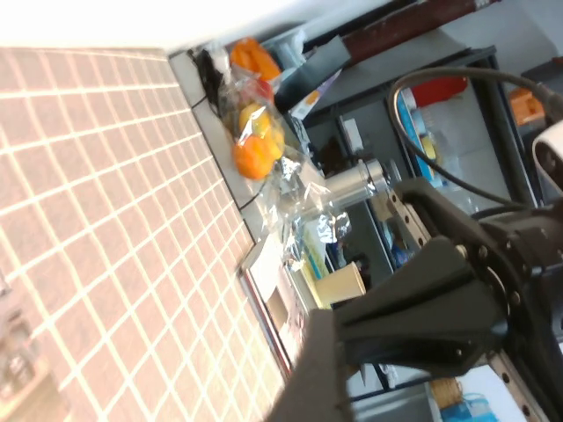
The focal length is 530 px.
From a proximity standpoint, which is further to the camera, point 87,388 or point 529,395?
point 87,388

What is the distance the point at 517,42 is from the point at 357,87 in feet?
2.344

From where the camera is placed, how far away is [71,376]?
15.83 inches

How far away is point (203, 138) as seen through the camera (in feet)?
3.030

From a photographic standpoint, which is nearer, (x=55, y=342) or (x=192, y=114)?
(x=55, y=342)

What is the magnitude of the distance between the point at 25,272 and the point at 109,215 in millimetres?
152

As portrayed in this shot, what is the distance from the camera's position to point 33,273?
16.17 inches

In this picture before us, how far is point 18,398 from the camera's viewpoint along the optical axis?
1.140 ft

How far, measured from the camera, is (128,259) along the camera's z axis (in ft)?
1.793

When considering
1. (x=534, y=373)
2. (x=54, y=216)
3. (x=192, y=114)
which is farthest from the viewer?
(x=192, y=114)

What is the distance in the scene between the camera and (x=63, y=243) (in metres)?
0.460

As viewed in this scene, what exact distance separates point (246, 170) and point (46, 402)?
0.648m

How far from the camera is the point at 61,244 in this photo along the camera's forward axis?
45.5 cm

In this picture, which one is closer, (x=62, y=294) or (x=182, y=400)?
(x=62, y=294)

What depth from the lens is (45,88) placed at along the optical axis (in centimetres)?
52.9

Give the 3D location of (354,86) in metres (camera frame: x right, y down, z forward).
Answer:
(0.352, -0.612, 2.469)

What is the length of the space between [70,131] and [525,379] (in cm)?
47.3

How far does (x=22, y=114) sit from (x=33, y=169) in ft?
0.182

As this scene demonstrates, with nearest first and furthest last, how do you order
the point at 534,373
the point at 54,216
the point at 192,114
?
the point at 534,373, the point at 54,216, the point at 192,114

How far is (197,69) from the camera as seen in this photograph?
0.987m

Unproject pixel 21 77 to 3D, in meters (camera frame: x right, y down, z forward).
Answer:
(-0.238, -0.131, 0.498)

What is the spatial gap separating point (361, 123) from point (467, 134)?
515 millimetres

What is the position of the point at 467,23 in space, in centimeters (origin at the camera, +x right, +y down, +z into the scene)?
(83.4, -86.2, 236.2)
